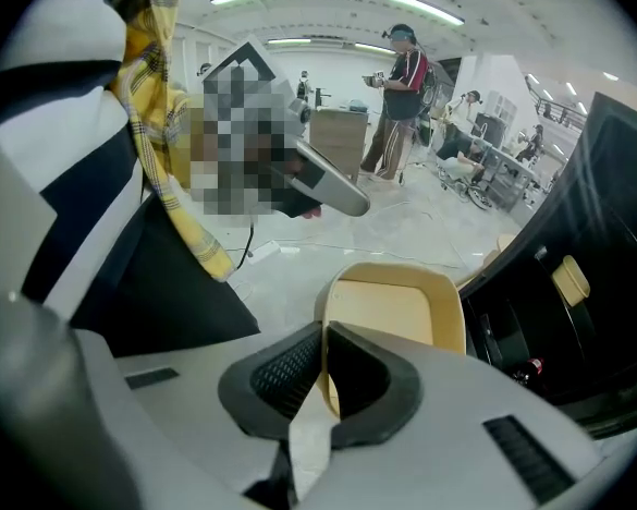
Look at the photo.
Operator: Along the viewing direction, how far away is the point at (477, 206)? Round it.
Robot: approximately 160 cm
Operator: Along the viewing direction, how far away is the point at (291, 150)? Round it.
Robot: approximately 11 cm
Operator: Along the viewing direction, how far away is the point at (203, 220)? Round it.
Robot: approximately 117 cm
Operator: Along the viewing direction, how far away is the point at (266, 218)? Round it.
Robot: approximately 120 cm
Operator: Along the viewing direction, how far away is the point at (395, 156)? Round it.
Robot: approximately 148 cm
